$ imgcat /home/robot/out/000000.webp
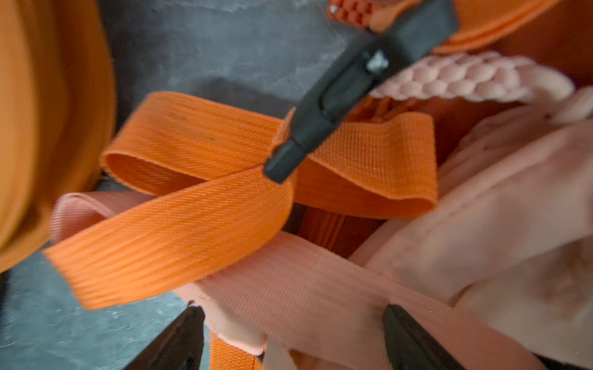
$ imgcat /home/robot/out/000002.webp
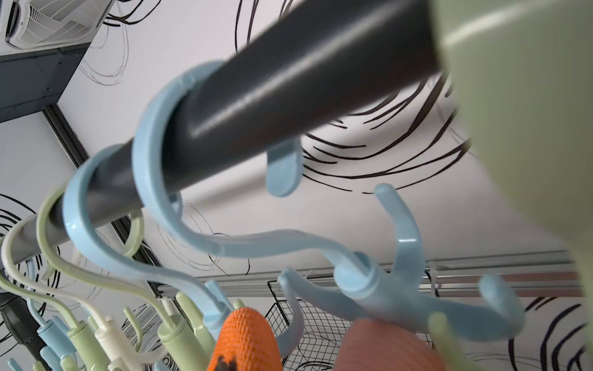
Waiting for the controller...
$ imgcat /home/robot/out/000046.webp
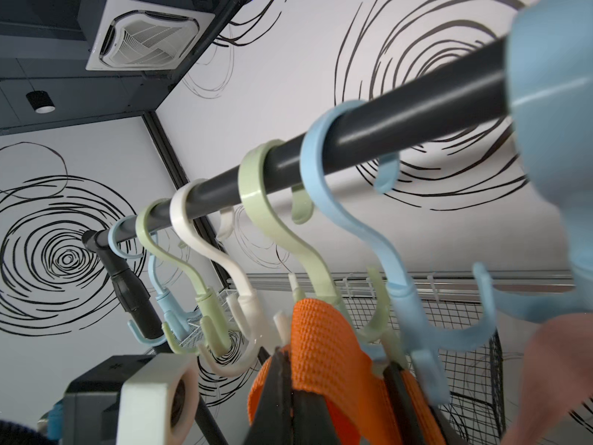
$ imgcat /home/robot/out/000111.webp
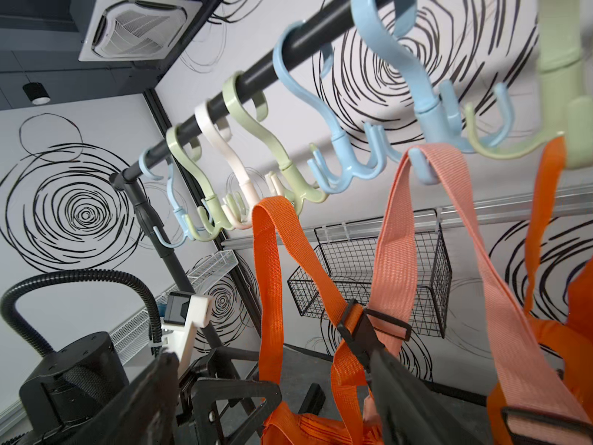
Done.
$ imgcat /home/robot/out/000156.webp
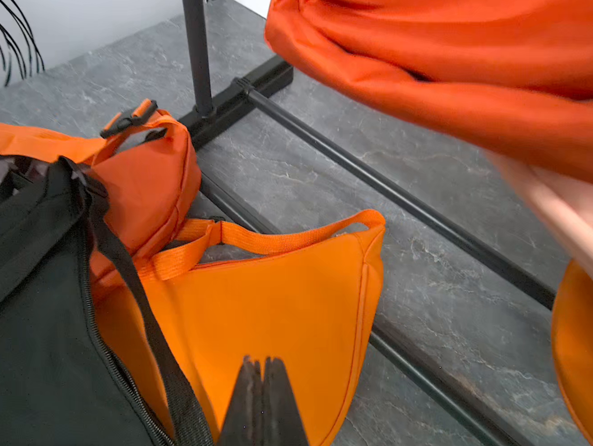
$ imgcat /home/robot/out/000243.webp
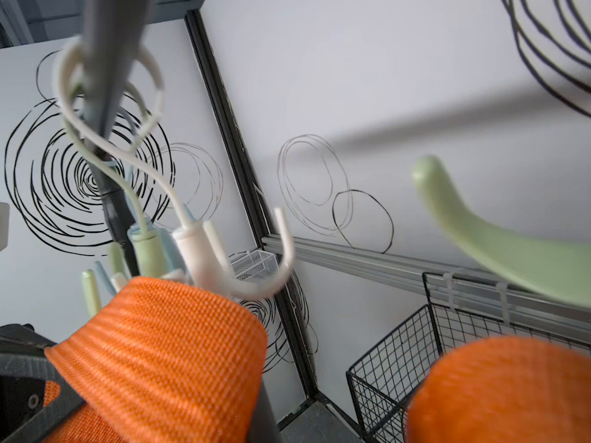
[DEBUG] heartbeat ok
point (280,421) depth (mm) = 835
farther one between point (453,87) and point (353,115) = point (353,115)
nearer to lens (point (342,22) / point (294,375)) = point (342,22)
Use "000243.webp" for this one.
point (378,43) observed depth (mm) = 373
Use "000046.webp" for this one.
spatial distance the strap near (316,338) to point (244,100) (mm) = 516
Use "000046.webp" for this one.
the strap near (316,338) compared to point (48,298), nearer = strap near (316,338)
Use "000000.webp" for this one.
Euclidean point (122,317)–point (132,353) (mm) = 25
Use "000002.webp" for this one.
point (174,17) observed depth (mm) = 418
